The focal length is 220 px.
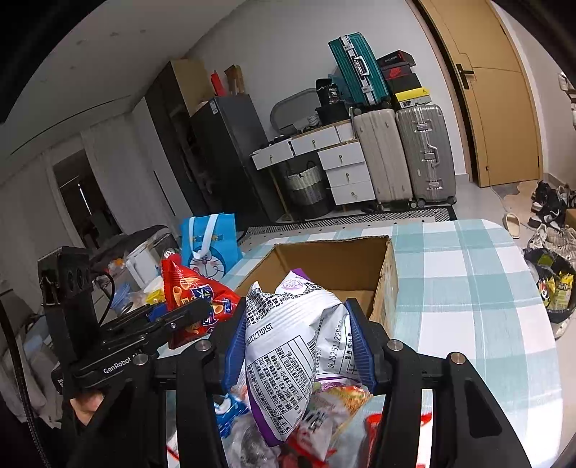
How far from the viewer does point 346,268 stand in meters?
0.370

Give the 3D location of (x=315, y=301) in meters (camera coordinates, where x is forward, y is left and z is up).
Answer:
(0.108, -0.009, -0.026)

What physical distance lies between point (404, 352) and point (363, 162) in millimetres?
2054

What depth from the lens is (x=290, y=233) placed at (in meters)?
2.435

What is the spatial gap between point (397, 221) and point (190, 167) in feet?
9.371

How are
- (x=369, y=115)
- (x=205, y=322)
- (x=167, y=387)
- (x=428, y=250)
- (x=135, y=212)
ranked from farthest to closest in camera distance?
1. (x=135, y=212)
2. (x=369, y=115)
3. (x=428, y=250)
4. (x=205, y=322)
5. (x=167, y=387)

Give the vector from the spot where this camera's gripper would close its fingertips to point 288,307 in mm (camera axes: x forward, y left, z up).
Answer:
(-25, 6, 8)

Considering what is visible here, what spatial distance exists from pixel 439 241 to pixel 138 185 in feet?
13.487

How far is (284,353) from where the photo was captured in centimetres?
9.1

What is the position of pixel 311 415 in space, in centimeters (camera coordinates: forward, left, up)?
(16.2, -1.2, -15.3)

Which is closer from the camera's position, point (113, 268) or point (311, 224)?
point (113, 268)

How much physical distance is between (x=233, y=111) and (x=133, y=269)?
7.180 feet

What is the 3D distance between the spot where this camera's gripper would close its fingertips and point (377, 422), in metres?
0.182

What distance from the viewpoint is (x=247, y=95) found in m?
2.338

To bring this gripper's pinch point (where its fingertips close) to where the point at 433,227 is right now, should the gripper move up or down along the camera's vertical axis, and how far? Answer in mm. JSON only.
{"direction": "up", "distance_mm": 91}

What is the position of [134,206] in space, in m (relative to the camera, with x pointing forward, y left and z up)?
(2.946, 2.783, 0.722)

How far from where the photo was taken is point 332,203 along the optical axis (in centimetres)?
250.3

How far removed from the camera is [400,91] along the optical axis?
144.9 cm

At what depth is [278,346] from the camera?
9.3 cm

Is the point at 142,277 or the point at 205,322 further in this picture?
the point at 142,277

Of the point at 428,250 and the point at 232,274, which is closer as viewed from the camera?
the point at 428,250

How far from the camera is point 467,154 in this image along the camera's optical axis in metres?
1.881

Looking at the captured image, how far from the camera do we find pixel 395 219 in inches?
68.71

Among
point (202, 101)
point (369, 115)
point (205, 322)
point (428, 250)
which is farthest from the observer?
point (202, 101)

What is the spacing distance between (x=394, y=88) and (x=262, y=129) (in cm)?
178.9

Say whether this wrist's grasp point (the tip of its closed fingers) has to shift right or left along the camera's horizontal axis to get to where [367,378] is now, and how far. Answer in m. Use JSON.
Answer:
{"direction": "right", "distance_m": 0.025}

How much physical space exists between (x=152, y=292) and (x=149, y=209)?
337.1cm
